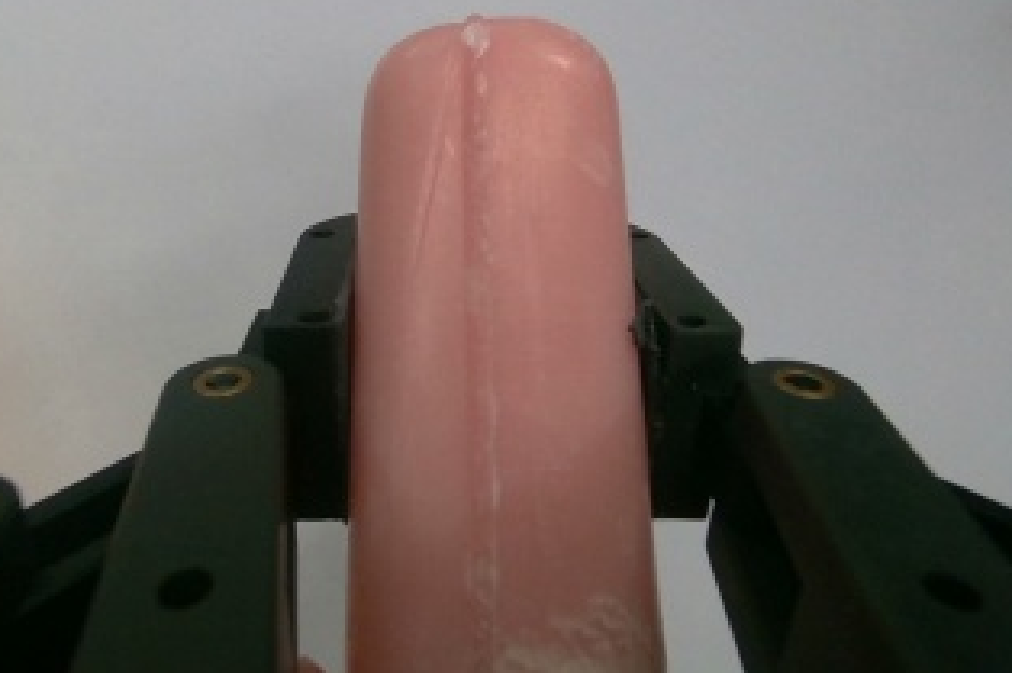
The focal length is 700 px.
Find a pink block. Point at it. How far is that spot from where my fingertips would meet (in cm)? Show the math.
Where the fingertips would meet: pixel (459, 259), depth ~ 10.8 cm
Pink block: pixel (501, 584), depth ~ 6.8 cm
Ahead = object depth - fingertip depth = 6.8 - 10.8 = -4.0 cm
Right of the fingertips ~ 0.2 cm
Down from the fingertips ~ 3.3 cm
Straight-line distance = sqrt(ahead**2 + right**2 + down**2) = sqrt((-4.0)**2 + 0.2**2 + 3.3**2) = 5.2 cm
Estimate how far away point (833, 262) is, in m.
0.231
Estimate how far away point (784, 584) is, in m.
0.067
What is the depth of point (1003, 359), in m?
0.223
